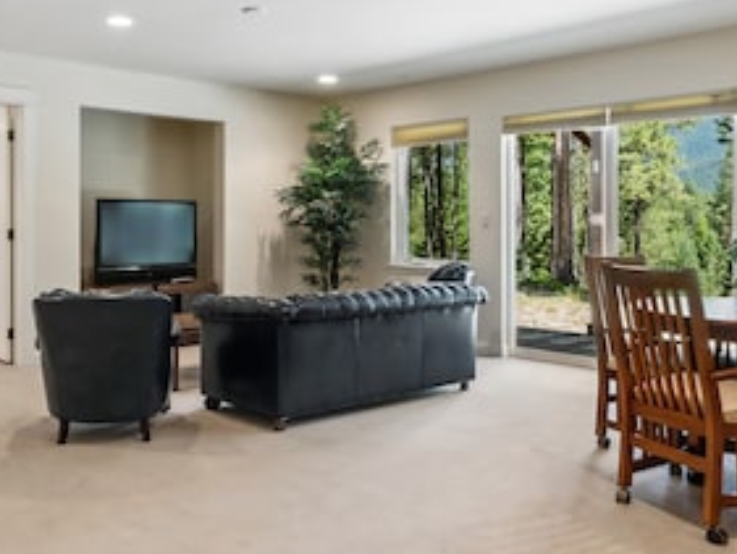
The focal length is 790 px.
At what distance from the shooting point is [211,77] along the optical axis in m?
6.76

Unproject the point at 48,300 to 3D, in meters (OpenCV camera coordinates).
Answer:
(-1.60, 0.12, 3.78)

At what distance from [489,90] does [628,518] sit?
4315mm

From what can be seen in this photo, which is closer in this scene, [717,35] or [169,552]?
[169,552]

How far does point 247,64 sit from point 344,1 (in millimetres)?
1877

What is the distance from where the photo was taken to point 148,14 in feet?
15.2

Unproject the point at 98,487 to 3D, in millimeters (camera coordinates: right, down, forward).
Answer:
(-1145, 878, 3275)

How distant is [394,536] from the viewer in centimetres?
293

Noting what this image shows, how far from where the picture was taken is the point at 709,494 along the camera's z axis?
3090mm

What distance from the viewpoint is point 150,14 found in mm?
4637

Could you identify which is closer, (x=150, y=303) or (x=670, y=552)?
(x=670, y=552)

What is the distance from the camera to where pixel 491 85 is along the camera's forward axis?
674 cm

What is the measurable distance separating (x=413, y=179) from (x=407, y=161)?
0.60ft

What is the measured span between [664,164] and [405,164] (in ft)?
7.55

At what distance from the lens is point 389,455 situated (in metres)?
3.91

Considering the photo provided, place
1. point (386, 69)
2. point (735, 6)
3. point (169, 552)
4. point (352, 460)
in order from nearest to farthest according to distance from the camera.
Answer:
point (169, 552) < point (352, 460) < point (735, 6) < point (386, 69)

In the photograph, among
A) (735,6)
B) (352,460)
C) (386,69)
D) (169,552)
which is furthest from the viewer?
(386,69)

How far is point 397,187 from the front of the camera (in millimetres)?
7659

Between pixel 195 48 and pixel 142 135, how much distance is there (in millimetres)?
2411

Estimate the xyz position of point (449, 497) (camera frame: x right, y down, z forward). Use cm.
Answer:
(30, 88, 336)

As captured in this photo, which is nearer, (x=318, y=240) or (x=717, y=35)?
(x=717, y=35)

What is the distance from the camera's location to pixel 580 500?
3393 mm

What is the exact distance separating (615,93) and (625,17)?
965mm
